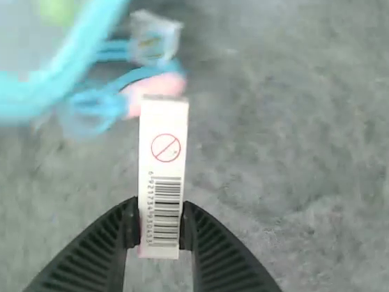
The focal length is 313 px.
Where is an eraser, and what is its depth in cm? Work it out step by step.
Pixel: (162, 168)
Opposite edges: (156, 258), (164, 97)
Size in the image = sqrt((164 - 156)^2 + (258 - 97)^2) = 161 px
Physical size ≈ 6.5 cm
Depth = focal length * physical size / size in the image = 313 * 6.5 / 161 = 12.6 cm
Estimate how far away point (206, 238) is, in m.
0.11
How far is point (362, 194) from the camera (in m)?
0.22
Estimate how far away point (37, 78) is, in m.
0.20
